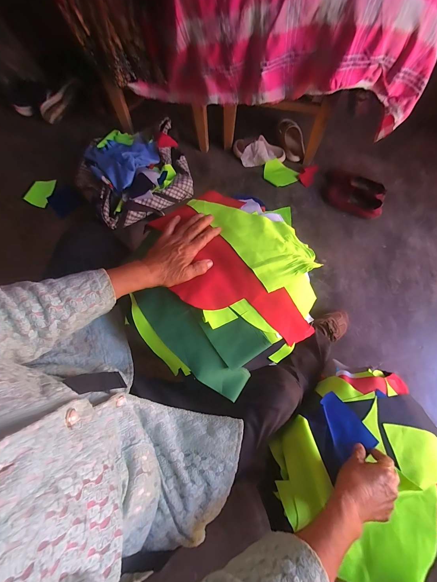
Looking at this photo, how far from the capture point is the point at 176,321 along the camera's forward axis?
408 mm

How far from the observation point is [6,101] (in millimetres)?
1067

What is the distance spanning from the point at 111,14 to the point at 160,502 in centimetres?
109.5

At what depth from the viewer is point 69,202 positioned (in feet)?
3.38

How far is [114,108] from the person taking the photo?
939 millimetres

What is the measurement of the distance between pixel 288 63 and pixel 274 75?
0.131 ft

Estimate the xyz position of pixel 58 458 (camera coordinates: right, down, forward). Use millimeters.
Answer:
(-142, 149, 213)

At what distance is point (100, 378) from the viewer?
0.37 m

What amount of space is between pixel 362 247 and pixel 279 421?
78.0 centimetres

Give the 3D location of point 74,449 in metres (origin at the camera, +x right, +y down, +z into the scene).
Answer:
(-0.140, 0.155, 0.235)

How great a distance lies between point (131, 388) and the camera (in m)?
0.40

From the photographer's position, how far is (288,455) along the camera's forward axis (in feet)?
1.47

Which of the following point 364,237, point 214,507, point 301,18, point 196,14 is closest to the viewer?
point 214,507

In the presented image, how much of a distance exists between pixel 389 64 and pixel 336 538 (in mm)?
956

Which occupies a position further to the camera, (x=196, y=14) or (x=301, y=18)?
(x=196, y=14)

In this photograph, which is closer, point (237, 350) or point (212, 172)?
point (237, 350)

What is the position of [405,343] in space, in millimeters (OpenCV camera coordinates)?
(652, 185, 840)

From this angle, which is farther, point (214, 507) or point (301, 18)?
point (301, 18)

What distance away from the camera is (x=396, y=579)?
403 millimetres

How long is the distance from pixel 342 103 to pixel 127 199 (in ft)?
2.70

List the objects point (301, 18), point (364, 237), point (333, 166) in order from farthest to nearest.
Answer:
1. point (333, 166)
2. point (364, 237)
3. point (301, 18)

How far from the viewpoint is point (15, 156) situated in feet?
3.65

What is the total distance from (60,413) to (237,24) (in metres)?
0.85
